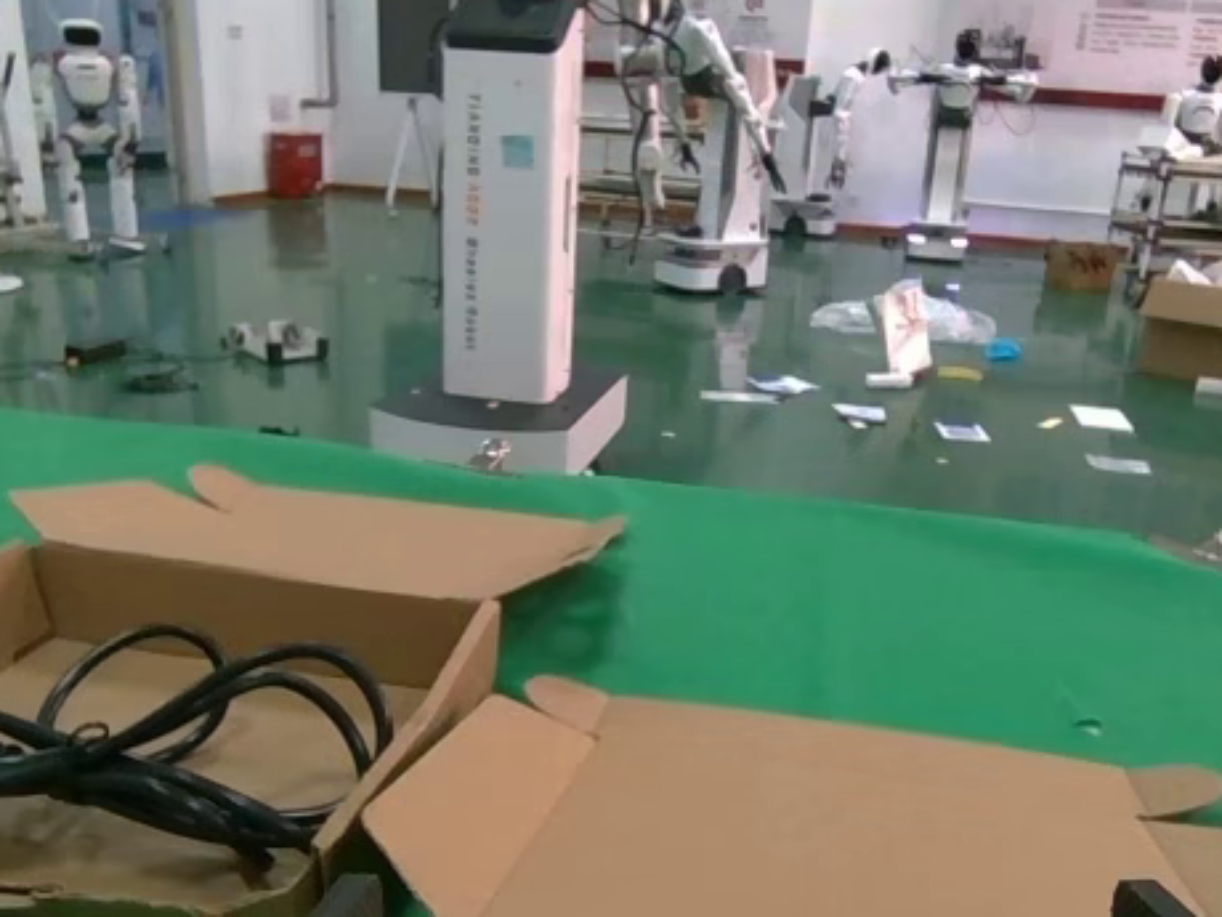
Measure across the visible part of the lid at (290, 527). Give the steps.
Physical size ≈ 31.3 cm
Edges: (15, 491), (571, 564)
Size in pixels = sqrt((571 - 15)^2 + (564 - 491)^2) = 561 px
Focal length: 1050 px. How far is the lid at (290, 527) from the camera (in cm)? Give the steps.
Distance from the camera = focal length * physical size / size in pixels = 1050 * 31.3 / 561 = 58.6 cm
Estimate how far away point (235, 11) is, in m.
6.393
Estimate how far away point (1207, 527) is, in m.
2.981
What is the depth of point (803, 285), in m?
5.814
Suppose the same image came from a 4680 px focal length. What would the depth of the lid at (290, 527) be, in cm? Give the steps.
Distance from the camera = focal length * physical size / size in pixels = 4680 * 31.3 / 561 = 261.1 cm
